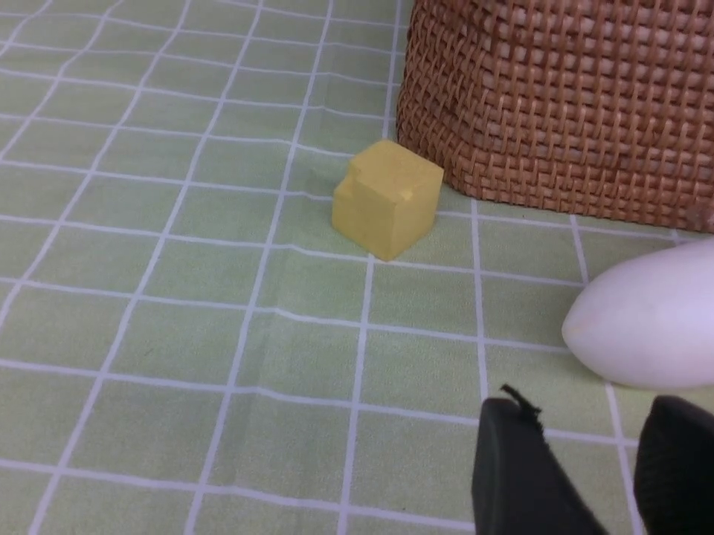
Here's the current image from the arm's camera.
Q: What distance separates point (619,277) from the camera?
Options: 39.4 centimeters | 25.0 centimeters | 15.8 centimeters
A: 25.0 centimeters
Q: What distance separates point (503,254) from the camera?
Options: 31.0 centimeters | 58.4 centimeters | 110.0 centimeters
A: 31.0 centimeters
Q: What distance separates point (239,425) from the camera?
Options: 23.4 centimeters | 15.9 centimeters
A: 23.4 centimeters
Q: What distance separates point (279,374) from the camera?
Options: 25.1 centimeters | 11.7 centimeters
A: 25.1 centimeters
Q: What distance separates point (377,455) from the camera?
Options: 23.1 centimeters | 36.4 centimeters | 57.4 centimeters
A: 23.1 centimeters
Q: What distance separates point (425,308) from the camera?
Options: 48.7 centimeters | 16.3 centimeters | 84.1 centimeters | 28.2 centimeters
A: 28.2 centimeters
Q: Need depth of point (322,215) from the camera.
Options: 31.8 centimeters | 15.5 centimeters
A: 31.8 centimeters
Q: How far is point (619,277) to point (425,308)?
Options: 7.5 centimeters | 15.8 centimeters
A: 7.5 centimeters
